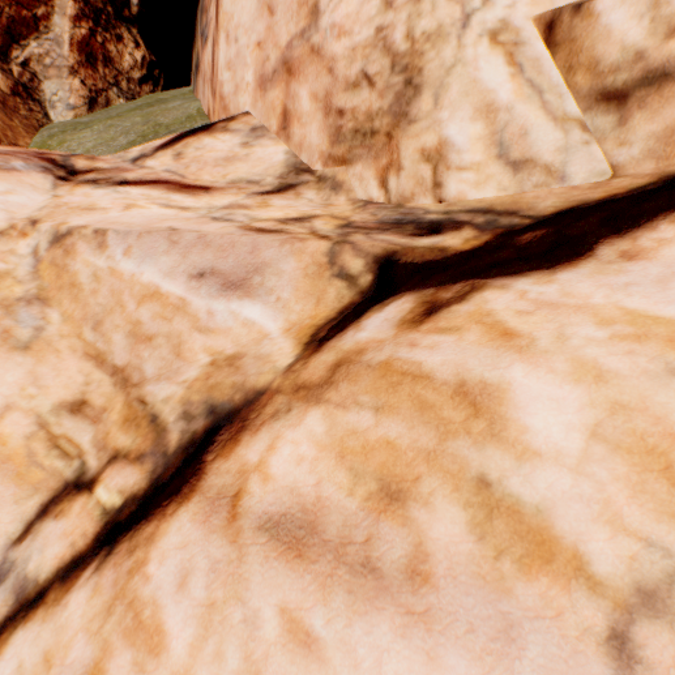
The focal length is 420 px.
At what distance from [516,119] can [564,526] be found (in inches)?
148

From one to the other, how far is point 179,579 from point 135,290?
10.1ft

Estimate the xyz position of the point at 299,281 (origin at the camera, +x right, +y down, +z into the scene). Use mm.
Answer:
(-374, -548, 3966)

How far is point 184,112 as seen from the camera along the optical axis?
34.8ft

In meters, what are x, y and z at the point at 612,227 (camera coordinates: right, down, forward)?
(2.01, -0.82, 3.18)

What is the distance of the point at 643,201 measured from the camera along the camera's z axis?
324 centimetres

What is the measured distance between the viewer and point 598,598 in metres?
1.88

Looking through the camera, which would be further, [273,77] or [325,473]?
[273,77]

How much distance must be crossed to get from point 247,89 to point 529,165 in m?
5.74

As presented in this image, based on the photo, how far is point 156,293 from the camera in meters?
4.32

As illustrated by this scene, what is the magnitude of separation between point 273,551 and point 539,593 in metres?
1.24

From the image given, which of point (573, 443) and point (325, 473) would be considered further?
point (325, 473)

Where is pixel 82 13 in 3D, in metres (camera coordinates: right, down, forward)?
(-7.38, -9.39, 11.08)

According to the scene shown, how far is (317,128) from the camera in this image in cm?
590

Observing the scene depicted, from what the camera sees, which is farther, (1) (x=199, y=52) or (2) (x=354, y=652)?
(1) (x=199, y=52)

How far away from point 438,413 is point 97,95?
15.3m

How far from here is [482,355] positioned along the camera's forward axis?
8.03 ft

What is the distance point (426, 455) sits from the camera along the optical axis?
7.50ft

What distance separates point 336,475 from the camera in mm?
2345

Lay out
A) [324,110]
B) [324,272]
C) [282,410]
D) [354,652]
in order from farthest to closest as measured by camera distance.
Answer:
1. [324,110]
2. [324,272]
3. [282,410]
4. [354,652]

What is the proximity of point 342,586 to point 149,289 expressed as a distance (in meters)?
3.51

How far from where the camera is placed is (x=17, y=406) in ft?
12.6

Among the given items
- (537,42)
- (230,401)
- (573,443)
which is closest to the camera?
(573,443)
